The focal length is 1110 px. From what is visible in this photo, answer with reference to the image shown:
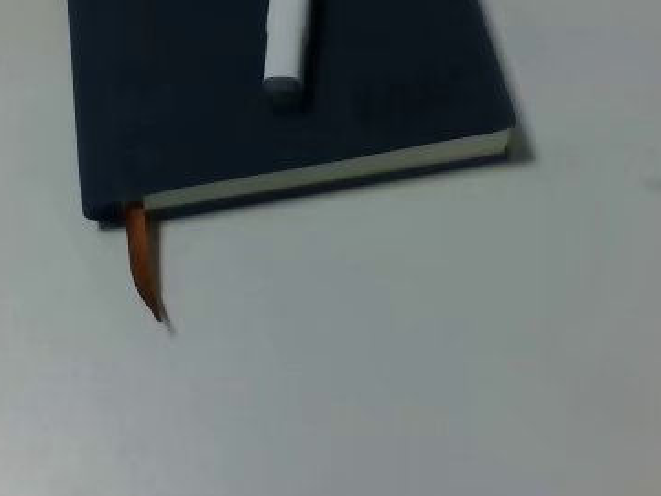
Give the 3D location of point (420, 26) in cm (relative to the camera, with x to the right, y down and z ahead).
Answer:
(3.4, -8.4, 41.5)

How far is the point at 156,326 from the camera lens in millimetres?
381

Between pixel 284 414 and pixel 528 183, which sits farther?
pixel 528 183

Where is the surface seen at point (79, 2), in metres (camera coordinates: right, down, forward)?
(-0.099, -0.097, 0.435)

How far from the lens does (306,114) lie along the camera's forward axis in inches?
15.68

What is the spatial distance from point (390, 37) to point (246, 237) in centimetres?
9.3

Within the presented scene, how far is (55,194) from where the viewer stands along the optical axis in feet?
1.336

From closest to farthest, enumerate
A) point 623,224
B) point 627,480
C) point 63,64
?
point 627,480 → point 623,224 → point 63,64

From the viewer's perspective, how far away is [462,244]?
39.1cm

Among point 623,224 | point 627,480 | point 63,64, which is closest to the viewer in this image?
point 627,480

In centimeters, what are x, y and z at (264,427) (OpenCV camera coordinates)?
(-2.1, 5.7, 36.3)

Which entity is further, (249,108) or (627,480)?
(249,108)

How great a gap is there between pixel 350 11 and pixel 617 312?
14.9cm

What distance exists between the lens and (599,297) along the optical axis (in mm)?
379

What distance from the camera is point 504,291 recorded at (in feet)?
1.253

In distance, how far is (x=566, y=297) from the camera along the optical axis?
0.380 meters

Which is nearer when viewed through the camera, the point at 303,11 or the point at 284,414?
the point at 284,414

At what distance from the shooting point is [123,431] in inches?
14.37

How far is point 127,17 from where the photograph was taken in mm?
428

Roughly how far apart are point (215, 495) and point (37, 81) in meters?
0.180

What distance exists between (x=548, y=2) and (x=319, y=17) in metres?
0.094

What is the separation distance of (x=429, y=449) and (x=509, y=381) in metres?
0.035
